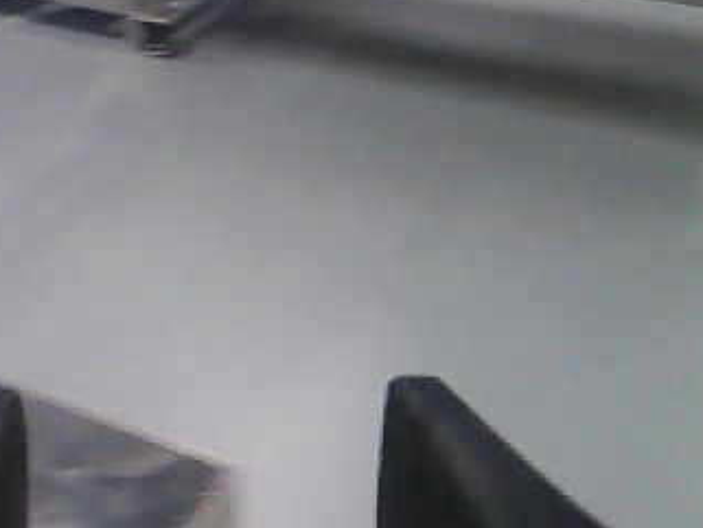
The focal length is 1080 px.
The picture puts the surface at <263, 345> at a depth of 169 centimeters.
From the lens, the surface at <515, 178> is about 208 centimeters away.
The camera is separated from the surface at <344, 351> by 168 centimeters.
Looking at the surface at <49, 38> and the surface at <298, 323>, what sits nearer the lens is the surface at <298, 323>.
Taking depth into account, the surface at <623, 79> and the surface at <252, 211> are 91 centimeters apart.
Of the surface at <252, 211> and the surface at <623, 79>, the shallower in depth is the surface at <252, 211>.
